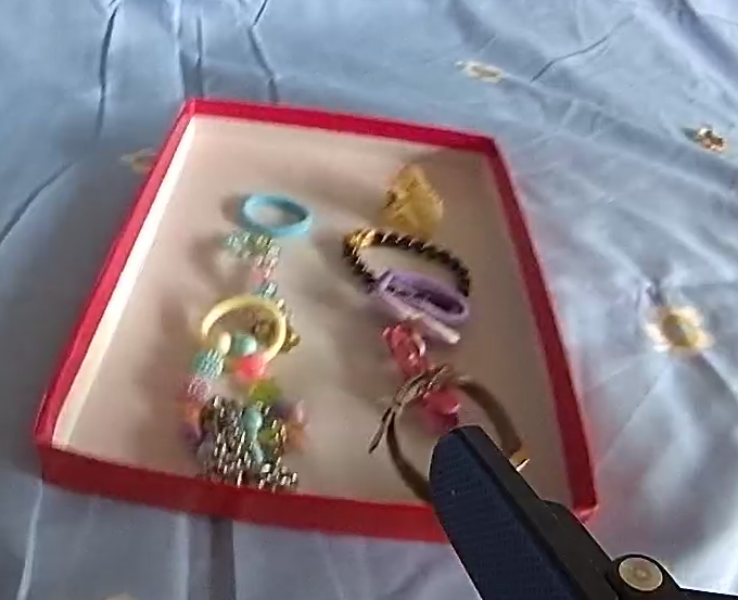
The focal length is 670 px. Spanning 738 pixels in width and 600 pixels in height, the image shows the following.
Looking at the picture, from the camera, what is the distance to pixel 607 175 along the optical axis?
46.5 cm

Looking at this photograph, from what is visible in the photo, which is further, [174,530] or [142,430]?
[142,430]

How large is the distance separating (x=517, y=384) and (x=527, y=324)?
4.0 cm

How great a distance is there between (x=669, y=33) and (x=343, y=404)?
607 mm

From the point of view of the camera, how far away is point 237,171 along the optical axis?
16.11 inches

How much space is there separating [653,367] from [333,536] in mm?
196

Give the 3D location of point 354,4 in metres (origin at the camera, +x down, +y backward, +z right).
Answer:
(-0.270, -0.584, -0.002)

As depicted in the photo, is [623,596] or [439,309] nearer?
[623,596]

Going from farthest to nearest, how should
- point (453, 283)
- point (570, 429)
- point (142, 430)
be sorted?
point (453, 283) > point (570, 429) > point (142, 430)

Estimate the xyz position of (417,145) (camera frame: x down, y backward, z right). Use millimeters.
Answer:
(-103, -452, 36)

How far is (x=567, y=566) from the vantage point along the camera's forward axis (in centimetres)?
8.1

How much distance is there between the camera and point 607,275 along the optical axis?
1.289 ft

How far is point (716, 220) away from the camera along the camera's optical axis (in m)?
0.45

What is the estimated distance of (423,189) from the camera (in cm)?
38.5

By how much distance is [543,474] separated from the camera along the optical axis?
27.0cm

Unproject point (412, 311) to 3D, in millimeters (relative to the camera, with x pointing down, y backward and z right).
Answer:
(6, -321, 21)

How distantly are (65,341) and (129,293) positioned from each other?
0.04m

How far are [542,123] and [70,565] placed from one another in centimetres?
45.4

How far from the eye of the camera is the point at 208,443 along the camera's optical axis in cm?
25.0

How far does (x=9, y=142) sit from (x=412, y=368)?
12.82 inches

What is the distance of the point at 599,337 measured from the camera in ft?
1.14

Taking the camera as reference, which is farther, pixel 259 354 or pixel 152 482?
pixel 259 354

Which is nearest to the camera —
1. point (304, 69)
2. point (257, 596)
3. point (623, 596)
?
point (623, 596)
